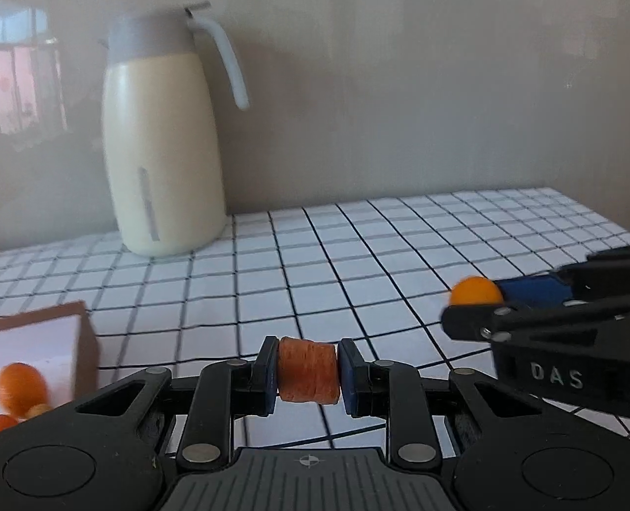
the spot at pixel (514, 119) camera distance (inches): 20.8
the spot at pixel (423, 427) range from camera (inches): 2.7
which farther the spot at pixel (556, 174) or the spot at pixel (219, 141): spot at pixel (556, 174)
